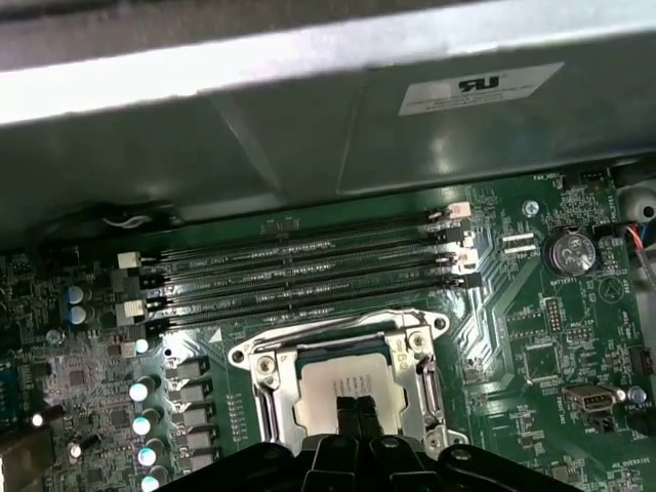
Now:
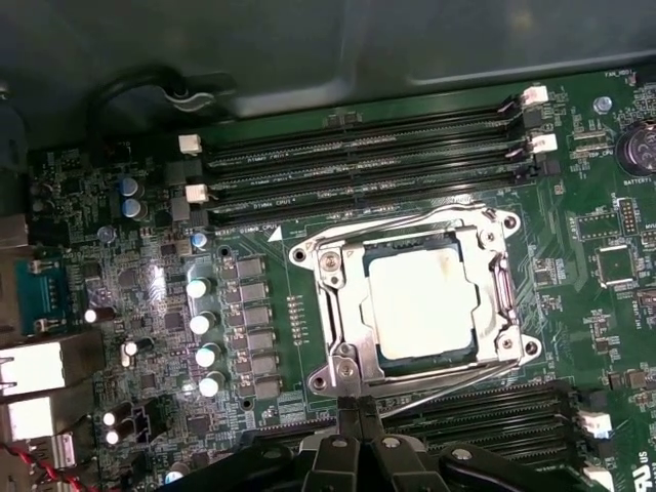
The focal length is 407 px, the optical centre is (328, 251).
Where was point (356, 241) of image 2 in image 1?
[291, 344]
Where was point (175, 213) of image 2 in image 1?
[119, 319]
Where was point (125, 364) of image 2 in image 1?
[73, 461]
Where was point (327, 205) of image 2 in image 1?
[265, 308]
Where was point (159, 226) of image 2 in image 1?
[106, 327]
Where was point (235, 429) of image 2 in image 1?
out of view
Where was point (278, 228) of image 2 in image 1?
[218, 329]
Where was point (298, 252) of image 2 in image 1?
[237, 353]
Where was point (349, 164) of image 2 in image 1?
[285, 268]
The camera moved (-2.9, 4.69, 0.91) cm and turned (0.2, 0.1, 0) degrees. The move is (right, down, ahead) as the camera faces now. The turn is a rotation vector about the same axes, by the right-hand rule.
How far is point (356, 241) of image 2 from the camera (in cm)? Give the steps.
Match in image 1: (291, 344)
Lens distortion: small
Corrected for the turn = (291, 344) rotated by (-0.2, -0.1, 0) degrees = (290, 346)
Shift in y = 346 - 241 = 105 px
Pixels from centre = 346 - 251 = 95 px
Depth = (focal length * move down - pixels from centre * move ahead) / shift = (407 * 4.69 - 95 * 0.91) / 105 = (1908.83 - 86.45) / 105 = 1822.38 / 105 = 17.4 cm
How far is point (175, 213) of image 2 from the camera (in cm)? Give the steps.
Match in image 1: (119, 319)
Lens distortion: small
Corrected for the turn = (119, 319) rotated by (-0.2, -0.1, 0) degrees = (118, 321)
Shift in y = 321 - 213 = 108 px
Pixels from centre = 321 - 251 = 70 px
Depth = (focal length * move down - pixels from centre * move ahead) / shift = (407 * 4.69 - 70 * 0.91) / 108 = (1908.83 - 63.7) / 108 = 1845.13 / 108 = 17.1 cm
